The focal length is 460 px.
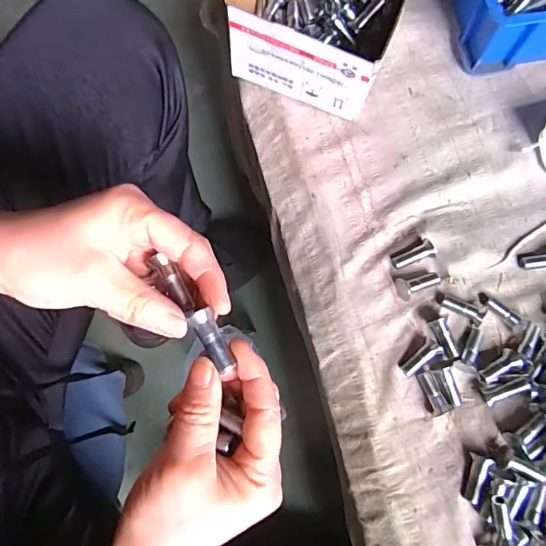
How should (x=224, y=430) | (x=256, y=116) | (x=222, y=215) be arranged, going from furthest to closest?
(x=222, y=215) > (x=256, y=116) > (x=224, y=430)

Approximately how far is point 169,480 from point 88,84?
0.283m

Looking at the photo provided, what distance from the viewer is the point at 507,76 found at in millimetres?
443

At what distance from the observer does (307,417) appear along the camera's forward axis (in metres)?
0.678

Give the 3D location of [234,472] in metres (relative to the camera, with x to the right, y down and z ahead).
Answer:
(-0.018, 0.095, 0.220)

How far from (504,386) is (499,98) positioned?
270 mm

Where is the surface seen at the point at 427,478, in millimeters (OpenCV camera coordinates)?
(120, 159, 356)

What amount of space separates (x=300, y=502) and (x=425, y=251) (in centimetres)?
42.0

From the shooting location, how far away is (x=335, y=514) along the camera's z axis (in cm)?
60.6

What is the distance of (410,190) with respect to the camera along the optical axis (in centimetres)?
41.4

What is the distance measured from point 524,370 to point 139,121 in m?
0.370

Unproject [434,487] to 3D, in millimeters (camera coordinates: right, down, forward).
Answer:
(125, 165, 353)

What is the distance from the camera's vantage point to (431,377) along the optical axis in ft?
1.211

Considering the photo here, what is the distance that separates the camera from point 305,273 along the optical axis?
0.405 meters

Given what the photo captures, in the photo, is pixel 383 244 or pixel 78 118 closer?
pixel 78 118

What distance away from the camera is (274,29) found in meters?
0.360

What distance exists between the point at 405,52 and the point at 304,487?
559mm

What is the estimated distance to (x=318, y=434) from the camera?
26.24 inches

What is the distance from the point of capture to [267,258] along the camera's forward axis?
0.676 m

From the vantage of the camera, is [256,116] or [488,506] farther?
[256,116]

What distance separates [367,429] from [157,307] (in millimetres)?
216

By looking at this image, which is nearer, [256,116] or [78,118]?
[78,118]

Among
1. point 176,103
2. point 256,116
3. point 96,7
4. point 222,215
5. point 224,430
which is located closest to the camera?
point 224,430
